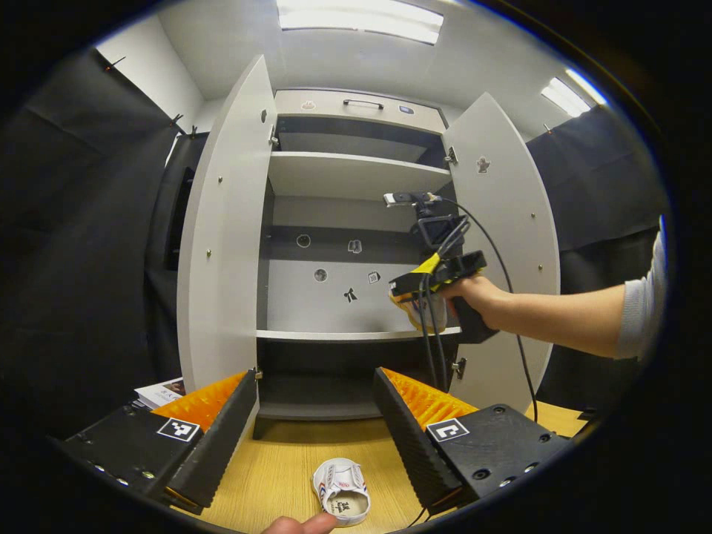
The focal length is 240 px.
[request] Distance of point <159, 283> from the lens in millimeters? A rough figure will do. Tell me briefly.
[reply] Somewhere near 682 millimeters.
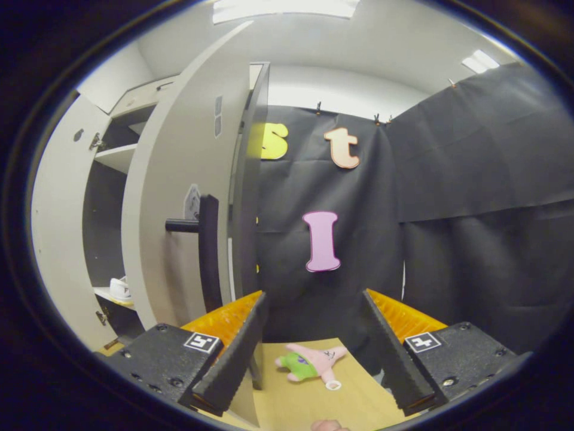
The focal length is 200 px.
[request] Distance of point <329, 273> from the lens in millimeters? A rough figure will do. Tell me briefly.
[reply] Somewhere near 828 millimeters.
